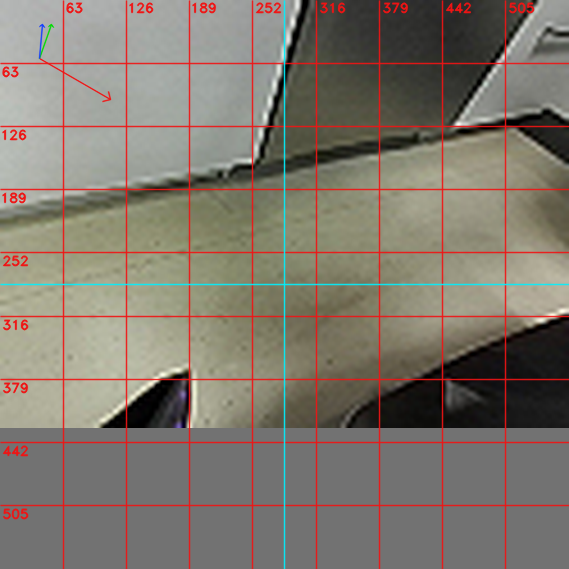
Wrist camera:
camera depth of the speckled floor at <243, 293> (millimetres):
747
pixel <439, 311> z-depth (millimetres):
845
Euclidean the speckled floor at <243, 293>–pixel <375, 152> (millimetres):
662
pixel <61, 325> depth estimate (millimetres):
626
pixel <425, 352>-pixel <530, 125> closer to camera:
pixel <425, 352>
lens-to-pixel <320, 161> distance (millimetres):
1112
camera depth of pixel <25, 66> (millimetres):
496
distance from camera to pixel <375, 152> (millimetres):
1220
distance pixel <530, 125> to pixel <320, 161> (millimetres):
933
